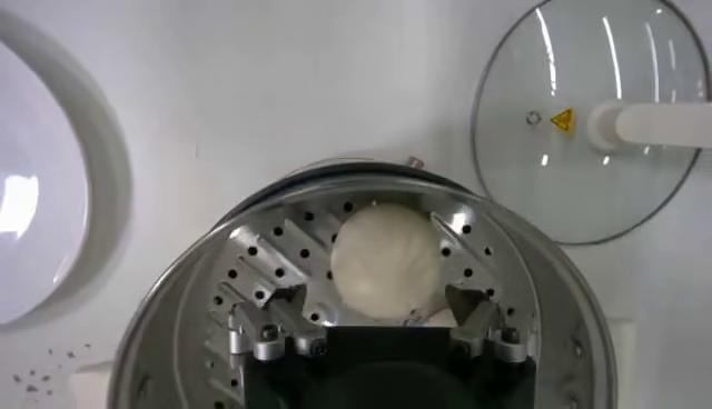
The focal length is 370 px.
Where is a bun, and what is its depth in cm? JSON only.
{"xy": [386, 266], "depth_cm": 23.2}
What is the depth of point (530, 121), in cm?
40.8
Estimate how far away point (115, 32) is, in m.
0.351
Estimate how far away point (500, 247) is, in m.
0.268
